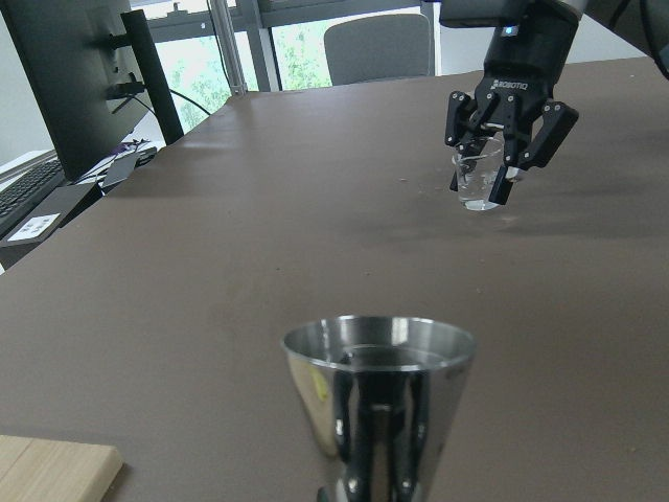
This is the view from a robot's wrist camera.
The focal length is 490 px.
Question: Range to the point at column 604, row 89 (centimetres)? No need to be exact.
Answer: It's about 85 centimetres away.

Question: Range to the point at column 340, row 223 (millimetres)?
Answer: Around 565 millimetres.

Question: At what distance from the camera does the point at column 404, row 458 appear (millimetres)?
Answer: Maybe 105 millimetres.

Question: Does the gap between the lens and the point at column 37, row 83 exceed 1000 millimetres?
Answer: No

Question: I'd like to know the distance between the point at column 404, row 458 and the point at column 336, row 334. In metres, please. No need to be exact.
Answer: Around 0.04 metres.

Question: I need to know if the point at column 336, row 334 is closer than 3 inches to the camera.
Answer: No

